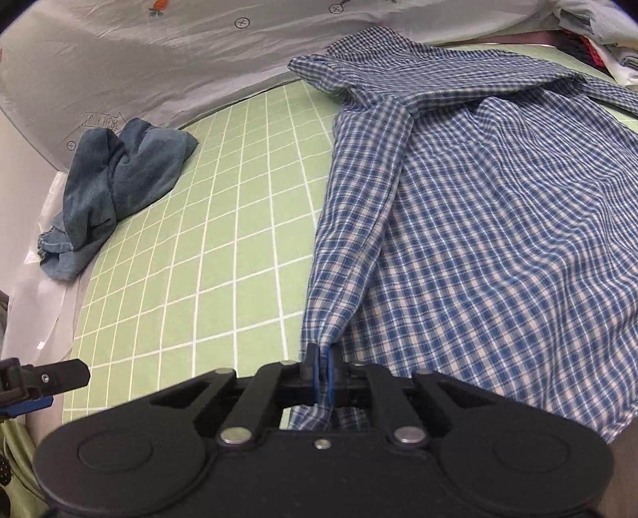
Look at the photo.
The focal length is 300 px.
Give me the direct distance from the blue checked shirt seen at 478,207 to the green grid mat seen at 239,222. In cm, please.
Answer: 21.7 cm
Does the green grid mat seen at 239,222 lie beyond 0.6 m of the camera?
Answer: nope
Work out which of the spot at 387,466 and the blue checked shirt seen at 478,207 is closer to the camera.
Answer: the spot at 387,466
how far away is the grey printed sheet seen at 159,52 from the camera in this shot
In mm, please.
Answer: 406 mm
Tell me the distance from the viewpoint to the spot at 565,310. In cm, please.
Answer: 13.8 cm
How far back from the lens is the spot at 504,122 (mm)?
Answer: 233 mm
